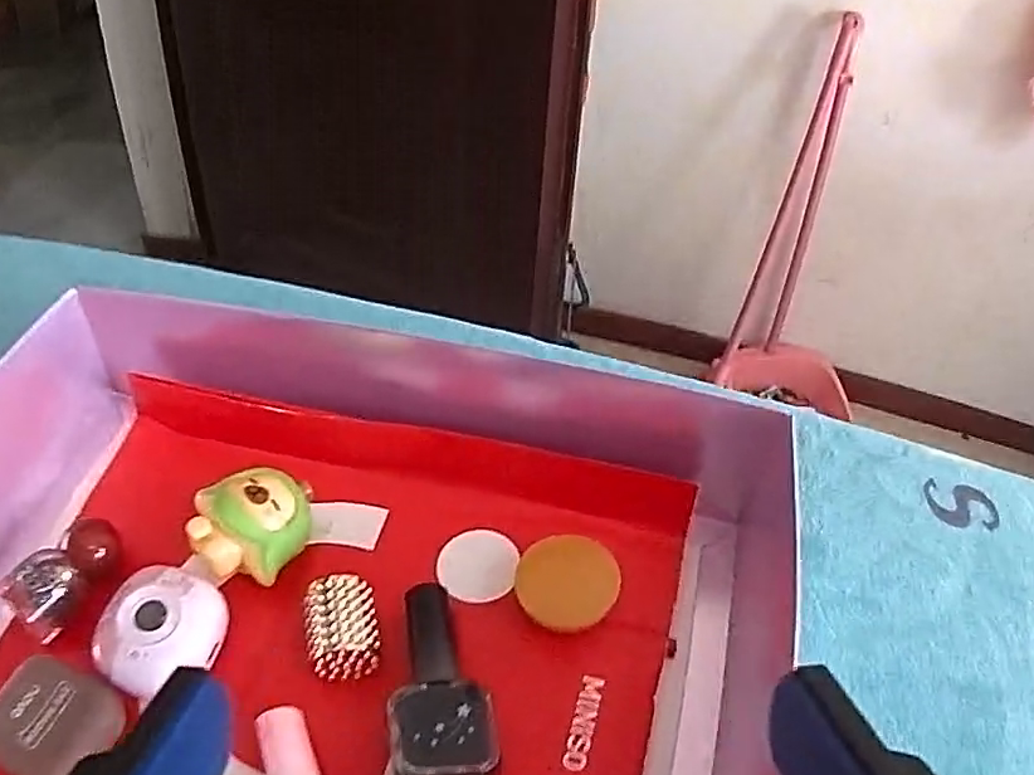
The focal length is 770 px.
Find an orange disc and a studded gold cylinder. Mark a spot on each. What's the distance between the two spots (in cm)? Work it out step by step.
Orange disc: pixel (569, 579), depth ≈ 26.5 cm
Studded gold cylinder: pixel (345, 635), depth ≈ 24.7 cm
Offset across the image ≈ 7.7 cm
Depth offset = 26.5 − 24.7 = 1.8 cm
Total distance = √(offset across the image² + depth offset²) = √(7.7² + 1.8²) = 7.9 cm
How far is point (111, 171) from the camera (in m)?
2.01
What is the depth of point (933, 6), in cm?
80.1
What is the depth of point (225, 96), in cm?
111.6
